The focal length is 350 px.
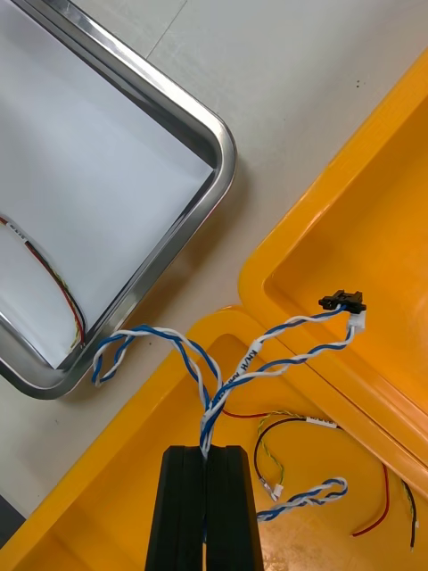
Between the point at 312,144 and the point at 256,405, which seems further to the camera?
the point at 256,405

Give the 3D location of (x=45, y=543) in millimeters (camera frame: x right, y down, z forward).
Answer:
(-143, 230, 309)

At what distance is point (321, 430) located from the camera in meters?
0.273

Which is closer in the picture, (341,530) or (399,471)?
(399,471)

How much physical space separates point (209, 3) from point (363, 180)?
0.174 metres

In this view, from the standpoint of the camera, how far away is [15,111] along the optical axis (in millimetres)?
287

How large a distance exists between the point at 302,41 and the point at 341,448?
305 mm

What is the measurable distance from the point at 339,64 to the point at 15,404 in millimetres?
386

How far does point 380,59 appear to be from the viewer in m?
0.243

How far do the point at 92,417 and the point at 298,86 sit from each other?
0.314m

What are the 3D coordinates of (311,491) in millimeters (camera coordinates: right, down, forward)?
(83, 163, 276)

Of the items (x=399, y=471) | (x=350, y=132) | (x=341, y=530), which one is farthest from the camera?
(x=341, y=530)

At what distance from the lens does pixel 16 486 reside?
0.329m

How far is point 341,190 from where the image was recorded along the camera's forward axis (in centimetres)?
19.3

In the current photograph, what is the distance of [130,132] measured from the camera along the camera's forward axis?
27.4 centimetres

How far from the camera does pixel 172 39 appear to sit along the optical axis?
0.866ft

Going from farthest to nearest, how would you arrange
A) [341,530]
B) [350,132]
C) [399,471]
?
1. [341,530]
2. [350,132]
3. [399,471]

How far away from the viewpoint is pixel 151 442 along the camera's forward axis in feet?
0.973

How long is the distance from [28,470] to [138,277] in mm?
223

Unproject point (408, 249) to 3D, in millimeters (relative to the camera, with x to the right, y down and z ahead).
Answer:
(145, -26, 251)

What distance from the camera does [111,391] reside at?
0.992 feet

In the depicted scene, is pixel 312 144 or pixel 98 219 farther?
pixel 98 219

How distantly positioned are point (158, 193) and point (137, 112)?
0.064m
